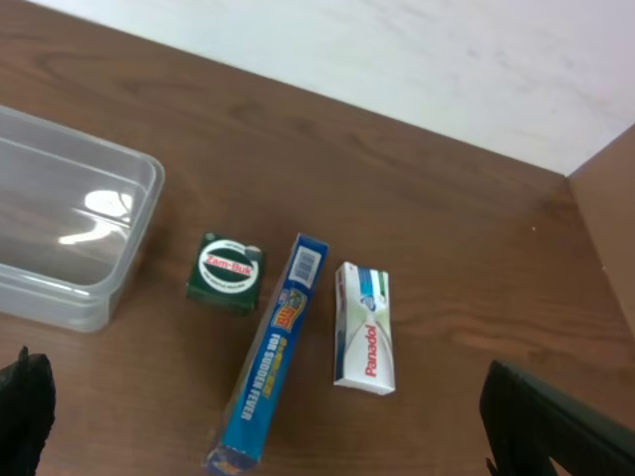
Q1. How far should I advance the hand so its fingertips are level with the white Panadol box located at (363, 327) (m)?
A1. ~0.258 m.

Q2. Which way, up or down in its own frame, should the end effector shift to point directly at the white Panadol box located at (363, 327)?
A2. Down.

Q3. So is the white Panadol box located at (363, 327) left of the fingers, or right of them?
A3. Right.

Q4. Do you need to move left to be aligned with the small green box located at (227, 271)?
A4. Yes.

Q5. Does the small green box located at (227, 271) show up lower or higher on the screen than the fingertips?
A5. Higher.

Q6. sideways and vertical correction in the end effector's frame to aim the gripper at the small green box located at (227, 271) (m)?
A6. Left by 0.038 m and down by 0.125 m.

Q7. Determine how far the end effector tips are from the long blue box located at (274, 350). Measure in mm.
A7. ~193 mm.

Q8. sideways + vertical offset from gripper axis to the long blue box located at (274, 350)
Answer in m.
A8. Right by 0.004 m and down by 0.116 m.

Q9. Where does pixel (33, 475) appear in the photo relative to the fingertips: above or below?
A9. Below.

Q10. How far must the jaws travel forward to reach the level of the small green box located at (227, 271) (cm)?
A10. ~27.5 cm.

